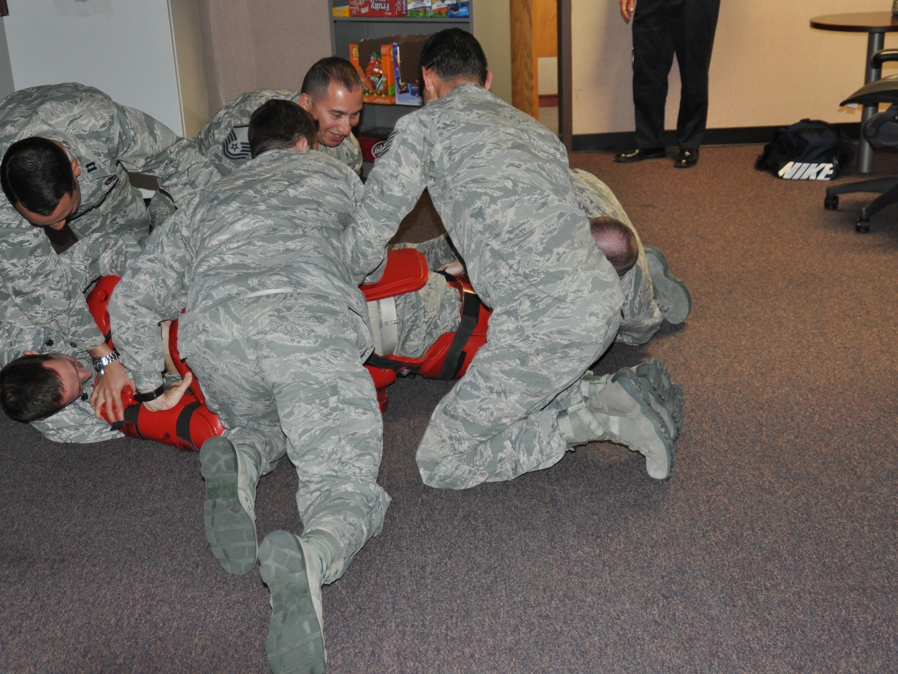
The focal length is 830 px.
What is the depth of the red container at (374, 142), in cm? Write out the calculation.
Endpoints: (356, 138), (388, 138)
True size ≈ 19.3 cm
Size in the image = 388 − 356 = 32 px
Depth = focal length × true size / size in the image = 830 × 19.3 / 32 = 500.6 cm
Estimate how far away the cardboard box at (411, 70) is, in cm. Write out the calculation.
Endpoints: (410, 35), (405, 105)
True size ≈ 38.7 cm
Size in the image = √((410 − 405)² + (105 − 35)²) = 70 px
Depth = focal length × true size / size in the image = 830 × 38.7 / 70 = 458.9 cm
